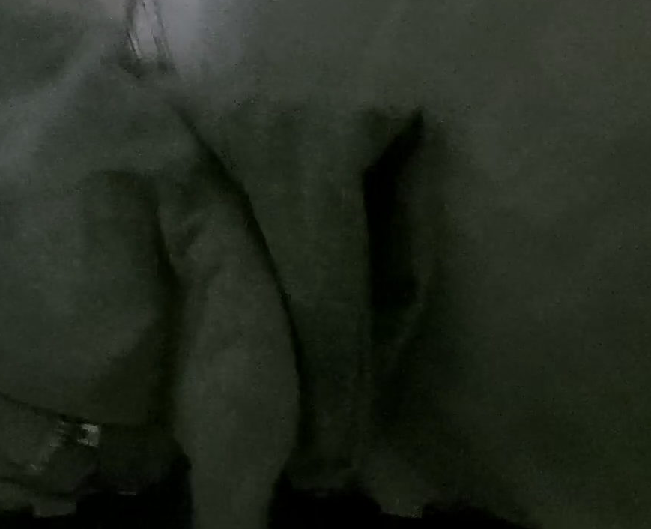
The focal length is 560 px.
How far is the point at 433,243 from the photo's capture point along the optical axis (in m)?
0.15

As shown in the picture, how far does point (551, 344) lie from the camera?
5.04 inches

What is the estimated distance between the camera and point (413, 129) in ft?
0.50

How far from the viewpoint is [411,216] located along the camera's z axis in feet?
0.50
